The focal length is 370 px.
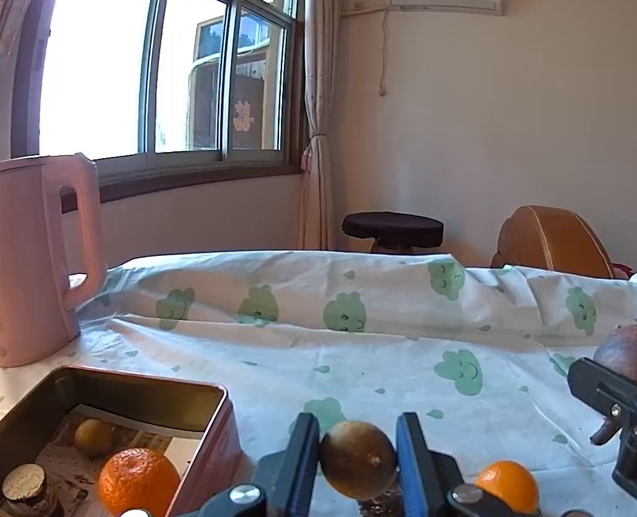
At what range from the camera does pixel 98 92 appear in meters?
1.120

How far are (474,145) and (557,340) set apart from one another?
2.231m

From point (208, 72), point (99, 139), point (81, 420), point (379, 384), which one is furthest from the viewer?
point (208, 72)

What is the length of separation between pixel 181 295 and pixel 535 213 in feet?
4.612

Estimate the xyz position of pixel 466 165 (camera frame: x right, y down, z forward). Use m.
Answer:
(0.964, -0.662, 2.311)

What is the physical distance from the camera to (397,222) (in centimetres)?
212.0

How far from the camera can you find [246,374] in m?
0.291

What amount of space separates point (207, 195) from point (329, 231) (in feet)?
3.425

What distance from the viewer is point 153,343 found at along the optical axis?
338mm

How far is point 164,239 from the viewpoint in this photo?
143.1cm

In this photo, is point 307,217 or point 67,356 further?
point 307,217

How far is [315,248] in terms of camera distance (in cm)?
244.5

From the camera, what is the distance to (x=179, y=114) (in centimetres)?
154.7

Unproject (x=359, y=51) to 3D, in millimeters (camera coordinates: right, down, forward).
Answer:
(249, -1528, 2391)

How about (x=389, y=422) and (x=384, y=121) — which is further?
(x=384, y=121)

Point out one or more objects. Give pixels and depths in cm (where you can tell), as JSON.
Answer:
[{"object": "open rectangular metal tin", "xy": [212, 401]}, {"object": "big orange mandarin", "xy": [138, 482], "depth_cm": 14.1}, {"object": "loose small orange fruit", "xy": [508, 485], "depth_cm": 14.5}, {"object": "small round olive-brown fruit", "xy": [358, 459], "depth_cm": 10.0}, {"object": "white cloud-print tablecloth", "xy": [490, 340], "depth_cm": 35.3}]

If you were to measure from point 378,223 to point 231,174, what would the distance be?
0.845 metres

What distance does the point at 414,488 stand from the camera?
7.4 cm
